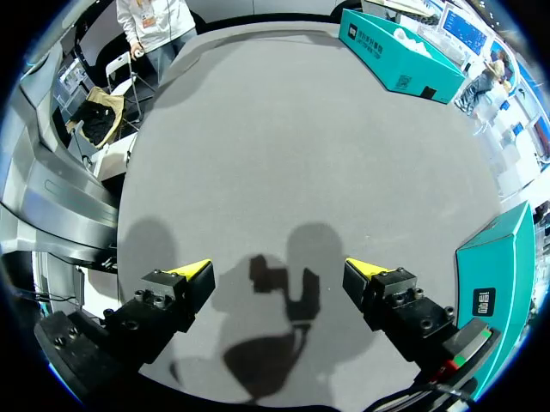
point (296, 75) depth value: 0.35 m
farther object (point (196, 271) | point (400, 183)): Point (400, 183)
Distance (point (355, 187), point (400, 183)): 0.09 m
camera depth of point (170, 81): 0.38 m
measured depth of point (150, 202): 0.25 m
depth reading for point (355, 187): 0.25 m
sensor-to-point (296, 79) distance: 0.35 m
